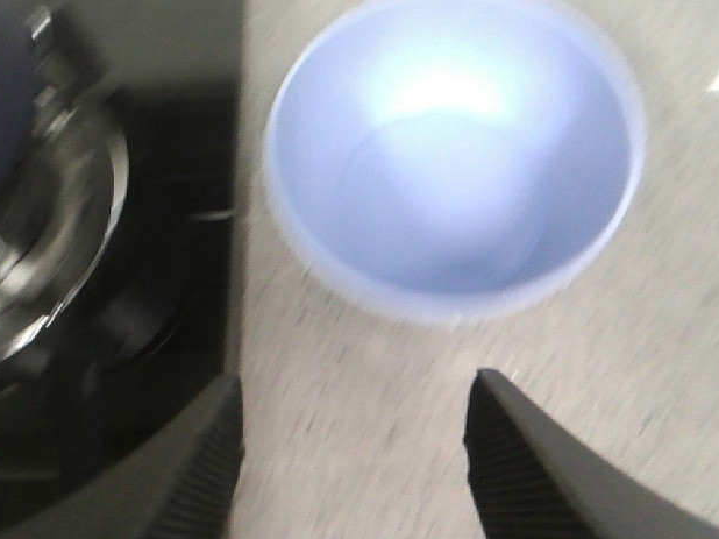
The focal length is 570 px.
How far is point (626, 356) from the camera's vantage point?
26.8cm

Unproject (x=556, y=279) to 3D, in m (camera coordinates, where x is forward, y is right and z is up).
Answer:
(0.211, 0.073, -0.004)

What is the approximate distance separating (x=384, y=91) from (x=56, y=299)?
0.195m

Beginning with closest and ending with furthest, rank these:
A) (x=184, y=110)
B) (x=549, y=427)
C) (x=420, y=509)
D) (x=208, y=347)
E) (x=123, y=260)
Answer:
1. (x=549, y=427)
2. (x=420, y=509)
3. (x=208, y=347)
4. (x=123, y=260)
5. (x=184, y=110)

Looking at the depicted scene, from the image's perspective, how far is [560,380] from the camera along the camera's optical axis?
267 millimetres

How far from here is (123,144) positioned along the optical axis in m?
0.327

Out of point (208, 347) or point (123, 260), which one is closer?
point (208, 347)

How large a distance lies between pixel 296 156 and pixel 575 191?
130 mm

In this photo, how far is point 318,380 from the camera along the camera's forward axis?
0.907ft

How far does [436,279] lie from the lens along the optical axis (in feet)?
0.911

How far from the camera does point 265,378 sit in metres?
0.279

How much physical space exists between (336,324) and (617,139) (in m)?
0.152

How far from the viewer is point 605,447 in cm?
25.6

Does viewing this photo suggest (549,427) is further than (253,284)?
No

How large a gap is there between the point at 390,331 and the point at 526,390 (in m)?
0.069

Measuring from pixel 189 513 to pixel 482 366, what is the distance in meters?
0.207

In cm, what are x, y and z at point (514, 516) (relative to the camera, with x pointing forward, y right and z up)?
(9.0, 2.4, -3.8)

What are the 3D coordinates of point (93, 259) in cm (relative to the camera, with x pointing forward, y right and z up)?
(29.7, -13.8, 0.5)

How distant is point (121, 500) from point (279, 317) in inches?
8.58

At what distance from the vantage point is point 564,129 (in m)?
0.269

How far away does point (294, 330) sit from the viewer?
286 mm

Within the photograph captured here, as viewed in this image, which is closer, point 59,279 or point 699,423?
point 699,423

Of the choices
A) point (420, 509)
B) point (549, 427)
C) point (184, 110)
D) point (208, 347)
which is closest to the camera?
point (549, 427)
